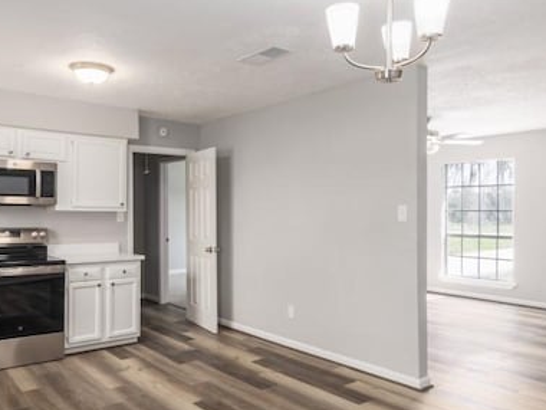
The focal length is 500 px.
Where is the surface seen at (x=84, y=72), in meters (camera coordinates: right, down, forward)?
(-1.36, -0.95, 3.54)

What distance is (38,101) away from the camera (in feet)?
14.6

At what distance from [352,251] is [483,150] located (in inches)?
162

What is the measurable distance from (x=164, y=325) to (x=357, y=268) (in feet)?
8.17

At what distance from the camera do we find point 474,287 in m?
7.43

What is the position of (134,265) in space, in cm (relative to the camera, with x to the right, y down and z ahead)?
(-133, 58, 468)

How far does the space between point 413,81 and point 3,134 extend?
3402mm

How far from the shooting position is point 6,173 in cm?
415

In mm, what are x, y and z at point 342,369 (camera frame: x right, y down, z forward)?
(568, 1347, 4063)

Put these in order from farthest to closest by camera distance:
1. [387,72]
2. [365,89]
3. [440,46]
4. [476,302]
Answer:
1. [476,302]
2. [365,89]
3. [440,46]
4. [387,72]

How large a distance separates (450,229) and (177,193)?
15.1ft

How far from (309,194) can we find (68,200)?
2254 millimetres

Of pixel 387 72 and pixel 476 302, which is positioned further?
pixel 476 302

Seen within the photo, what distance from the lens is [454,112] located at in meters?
5.54

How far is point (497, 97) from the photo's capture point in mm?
4843

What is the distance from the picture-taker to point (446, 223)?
788 centimetres

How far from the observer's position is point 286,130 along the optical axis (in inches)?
189

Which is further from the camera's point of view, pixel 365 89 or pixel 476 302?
pixel 476 302

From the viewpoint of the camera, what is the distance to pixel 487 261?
290 inches

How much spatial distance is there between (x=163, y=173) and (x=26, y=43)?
365cm

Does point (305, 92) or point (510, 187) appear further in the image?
point (510, 187)

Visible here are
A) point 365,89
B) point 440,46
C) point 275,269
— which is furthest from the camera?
point 275,269

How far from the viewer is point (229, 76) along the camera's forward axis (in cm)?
394
